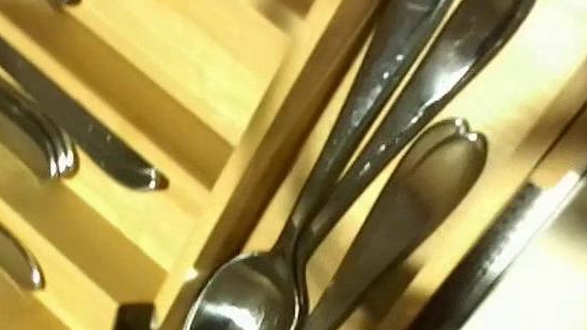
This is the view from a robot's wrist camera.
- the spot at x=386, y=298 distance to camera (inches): 10.0
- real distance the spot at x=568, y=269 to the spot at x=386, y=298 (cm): 5.6
